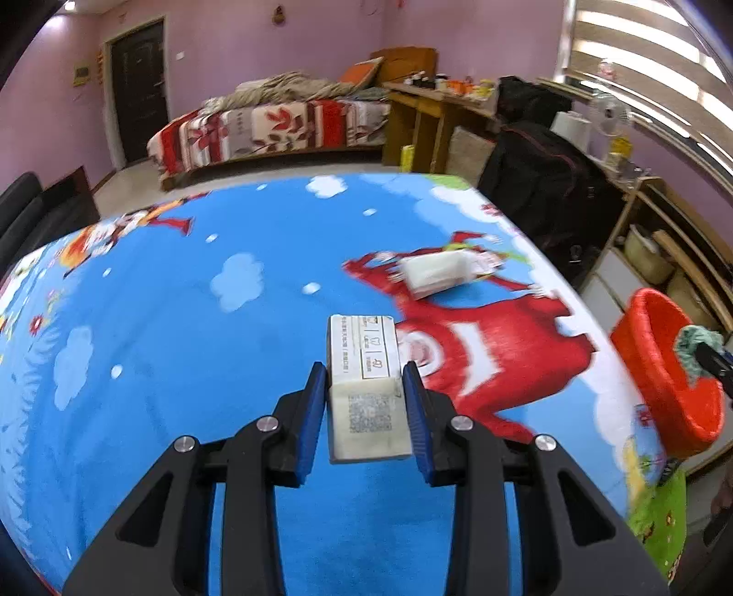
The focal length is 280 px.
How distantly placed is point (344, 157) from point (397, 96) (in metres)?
0.77

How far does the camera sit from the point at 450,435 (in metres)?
0.07

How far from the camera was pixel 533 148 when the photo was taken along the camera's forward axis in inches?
25.92

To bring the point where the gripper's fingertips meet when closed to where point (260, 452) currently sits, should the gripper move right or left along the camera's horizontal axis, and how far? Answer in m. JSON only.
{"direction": "left", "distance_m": 0.027}

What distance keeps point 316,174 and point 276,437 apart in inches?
83.52

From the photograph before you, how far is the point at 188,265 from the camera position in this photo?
0.898ft

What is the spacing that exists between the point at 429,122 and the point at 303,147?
38.48 inches

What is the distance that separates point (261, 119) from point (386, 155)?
39.94 inches

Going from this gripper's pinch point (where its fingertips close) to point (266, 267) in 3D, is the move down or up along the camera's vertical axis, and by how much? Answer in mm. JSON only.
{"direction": "up", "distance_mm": 70}

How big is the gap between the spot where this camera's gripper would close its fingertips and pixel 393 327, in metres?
0.03

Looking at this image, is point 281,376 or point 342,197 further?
point 342,197

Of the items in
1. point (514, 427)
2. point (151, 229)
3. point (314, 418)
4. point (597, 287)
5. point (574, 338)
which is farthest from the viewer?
point (597, 287)

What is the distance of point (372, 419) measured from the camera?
4.03 inches

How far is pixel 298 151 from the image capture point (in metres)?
1.89

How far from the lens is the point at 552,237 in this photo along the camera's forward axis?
70.4 centimetres

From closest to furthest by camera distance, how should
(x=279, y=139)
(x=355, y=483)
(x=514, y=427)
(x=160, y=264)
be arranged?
1. (x=355, y=483)
2. (x=514, y=427)
3. (x=160, y=264)
4. (x=279, y=139)

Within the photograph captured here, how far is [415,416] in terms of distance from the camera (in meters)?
0.09

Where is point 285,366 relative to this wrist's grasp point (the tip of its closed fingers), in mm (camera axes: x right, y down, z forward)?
(-59, 14, 71)

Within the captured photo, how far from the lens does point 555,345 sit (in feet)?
0.75

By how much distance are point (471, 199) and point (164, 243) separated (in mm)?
472

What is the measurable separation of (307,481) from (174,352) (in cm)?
15.2

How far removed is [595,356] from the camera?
0.717 ft

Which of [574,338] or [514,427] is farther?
[574,338]

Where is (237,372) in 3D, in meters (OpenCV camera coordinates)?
(-0.096, 0.054, 0.193)

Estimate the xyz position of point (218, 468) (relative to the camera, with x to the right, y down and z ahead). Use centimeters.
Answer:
(-4.0, 4.6, 6.0)

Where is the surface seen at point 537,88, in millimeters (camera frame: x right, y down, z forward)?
(644, -794, 674)
